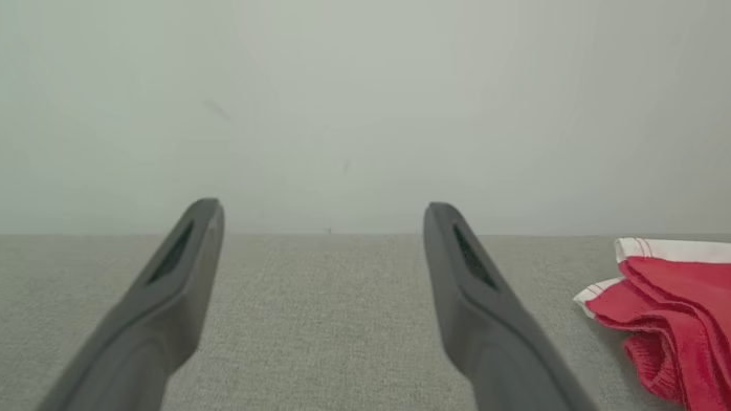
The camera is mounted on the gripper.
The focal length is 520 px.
> Please estimate how far point (510,37) lies from point (171,321). Use cm. Leave out the unit.
57.7
> Check whether the distance from the camera to point (510,37) exceeds 80cm. Reply YES or NO.
NO
> By what amount is point (281,24) deeper than point (30,317) in cm? Leave out the unit.
23.4
> Of point (717,89) and point (400,322), which sits deeper in the scene?
point (717,89)
